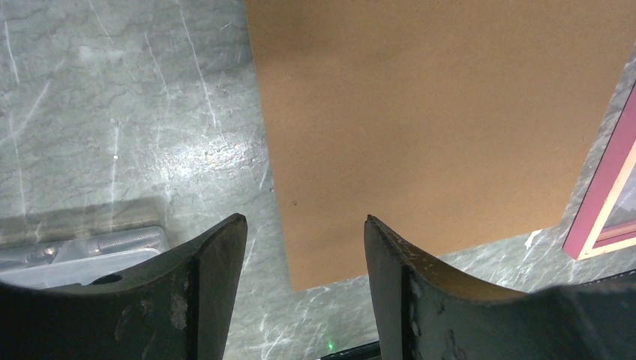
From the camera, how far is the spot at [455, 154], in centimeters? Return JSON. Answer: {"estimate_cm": 27.5}
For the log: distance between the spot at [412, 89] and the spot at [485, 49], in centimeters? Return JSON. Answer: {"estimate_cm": 6.0}
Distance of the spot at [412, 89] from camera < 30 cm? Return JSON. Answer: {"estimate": true}
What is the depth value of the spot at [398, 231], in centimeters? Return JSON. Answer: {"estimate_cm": 30.5}
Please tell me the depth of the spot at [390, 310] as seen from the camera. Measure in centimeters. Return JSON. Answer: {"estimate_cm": 9.8}
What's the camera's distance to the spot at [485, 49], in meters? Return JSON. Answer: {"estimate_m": 0.232}
